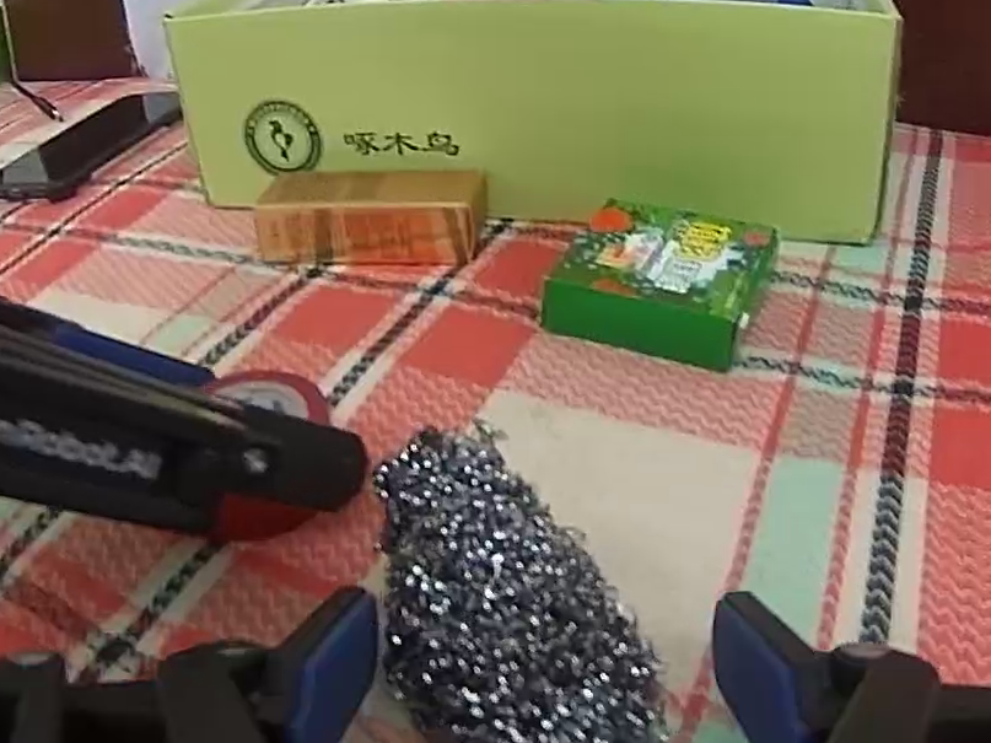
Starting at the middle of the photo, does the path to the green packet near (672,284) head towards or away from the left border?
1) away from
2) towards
1)

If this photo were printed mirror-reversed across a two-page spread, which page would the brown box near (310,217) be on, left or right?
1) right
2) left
1)

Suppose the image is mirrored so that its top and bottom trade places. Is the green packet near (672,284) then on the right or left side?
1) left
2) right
2)

